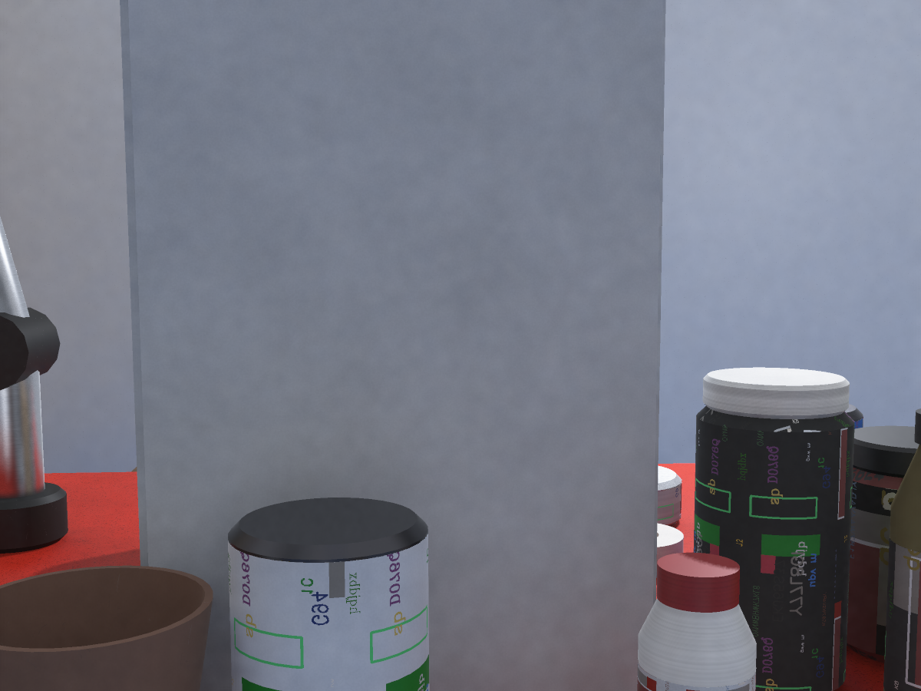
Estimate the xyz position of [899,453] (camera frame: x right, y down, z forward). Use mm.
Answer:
(213, 52, 533)

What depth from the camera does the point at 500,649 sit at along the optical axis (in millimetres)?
490

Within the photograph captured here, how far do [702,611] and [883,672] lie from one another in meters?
0.199

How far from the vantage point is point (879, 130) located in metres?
3.638

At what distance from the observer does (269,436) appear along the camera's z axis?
1.485ft

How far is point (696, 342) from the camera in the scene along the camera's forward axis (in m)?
3.852

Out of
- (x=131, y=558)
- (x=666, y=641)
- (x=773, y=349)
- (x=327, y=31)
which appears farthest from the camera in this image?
(x=773, y=349)

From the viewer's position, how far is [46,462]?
4.518m

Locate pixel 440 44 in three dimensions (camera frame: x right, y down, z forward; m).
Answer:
(-0.008, -0.125, 0.454)

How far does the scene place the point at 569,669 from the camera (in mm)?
500

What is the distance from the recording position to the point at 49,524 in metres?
0.751

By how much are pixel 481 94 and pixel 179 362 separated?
167mm

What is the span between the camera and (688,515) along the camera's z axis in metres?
0.829

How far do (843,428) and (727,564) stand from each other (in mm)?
119

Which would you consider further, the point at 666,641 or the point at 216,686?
the point at 216,686

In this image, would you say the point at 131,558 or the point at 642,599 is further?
the point at 131,558

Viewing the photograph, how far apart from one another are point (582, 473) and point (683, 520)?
1.142 feet
